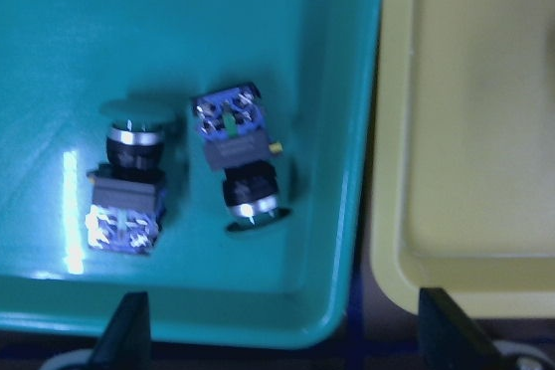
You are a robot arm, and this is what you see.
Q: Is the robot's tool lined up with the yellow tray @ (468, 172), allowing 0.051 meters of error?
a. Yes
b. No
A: b.
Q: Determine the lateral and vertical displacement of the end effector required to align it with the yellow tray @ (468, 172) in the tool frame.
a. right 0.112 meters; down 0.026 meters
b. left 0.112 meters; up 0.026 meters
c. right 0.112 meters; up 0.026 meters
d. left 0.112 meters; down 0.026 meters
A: c.
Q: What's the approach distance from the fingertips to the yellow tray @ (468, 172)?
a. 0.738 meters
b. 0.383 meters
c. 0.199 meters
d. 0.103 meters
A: d.
